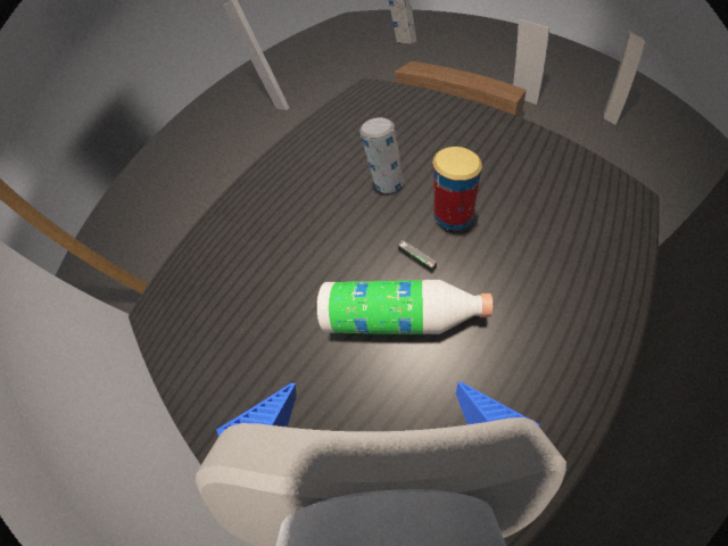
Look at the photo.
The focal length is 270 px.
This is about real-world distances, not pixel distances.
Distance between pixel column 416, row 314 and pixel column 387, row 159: 24.5 centimeters
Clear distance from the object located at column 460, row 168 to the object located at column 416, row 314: 10.5 centimeters
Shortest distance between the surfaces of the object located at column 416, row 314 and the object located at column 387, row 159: 18.6 centimeters
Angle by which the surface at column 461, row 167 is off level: 0 deg
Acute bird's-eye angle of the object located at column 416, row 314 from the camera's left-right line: 4 deg
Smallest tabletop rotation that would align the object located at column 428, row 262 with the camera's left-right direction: 43 deg
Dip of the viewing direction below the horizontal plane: 62 deg
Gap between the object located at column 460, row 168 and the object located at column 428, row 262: 6.2 centimeters
